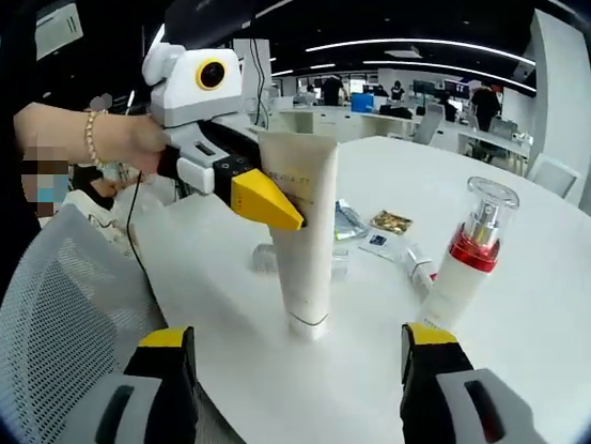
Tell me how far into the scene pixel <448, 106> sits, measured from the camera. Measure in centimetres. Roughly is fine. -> 295
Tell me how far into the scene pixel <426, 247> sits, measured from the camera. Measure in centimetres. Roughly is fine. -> 31
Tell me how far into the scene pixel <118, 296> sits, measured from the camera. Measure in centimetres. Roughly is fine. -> 21
